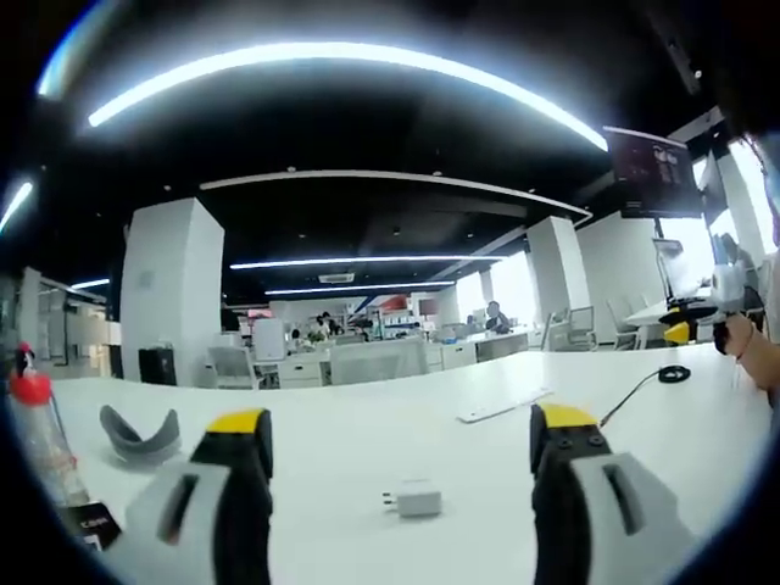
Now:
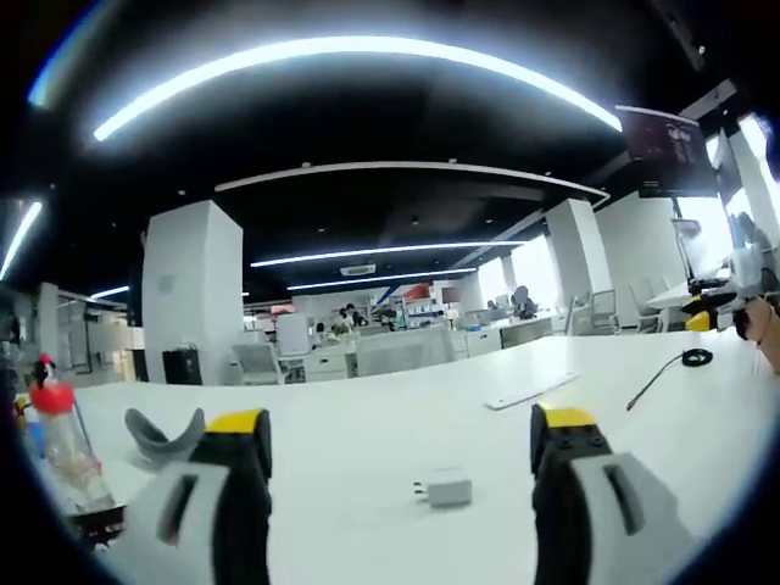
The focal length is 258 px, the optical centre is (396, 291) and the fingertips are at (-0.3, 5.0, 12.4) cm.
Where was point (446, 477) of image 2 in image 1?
[415, 488]
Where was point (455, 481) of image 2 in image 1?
[424, 493]
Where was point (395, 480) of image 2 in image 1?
[365, 490]
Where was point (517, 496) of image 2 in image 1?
[488, 508]
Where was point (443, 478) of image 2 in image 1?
[412, 489]
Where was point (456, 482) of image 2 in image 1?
[425, 493]
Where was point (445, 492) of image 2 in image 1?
[415, 504]
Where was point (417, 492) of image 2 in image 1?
[386, 503]
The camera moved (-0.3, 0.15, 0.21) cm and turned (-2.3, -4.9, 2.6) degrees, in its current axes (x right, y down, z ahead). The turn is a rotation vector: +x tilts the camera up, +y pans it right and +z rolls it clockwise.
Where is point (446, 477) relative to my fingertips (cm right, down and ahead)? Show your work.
Match in image 1: (415, 488)
Lens distortion: too large to triangulate
Depth by eye ≈ 21.7 cm
Right of the camera ≈ 5.3 cm
Down from the camera ≈ 19.6 cm
Offset = (right, down, depth) - fingertips = (5.3, 19.6, 21.7) - (-0.3, 5.0, 12.4) = (5.6, 14.6, 9.3) cm
Between the fingers? no
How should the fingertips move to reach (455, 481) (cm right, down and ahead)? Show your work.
Match in image 1: (424, 493)
Lens distortion: too large to triangulate
Depth by eye ≈ 20.6 cm
Right of the camera ≈ 6.0 cm
Down from the camera ≈ 19.5 cm
Offset = (right, down, depth) - fingertips = (6.0, 19.5, 20.6) - (-0.3, 5.0, 12.4) = (6.3, 14.5, 8.2) cm
Between the fingers? no
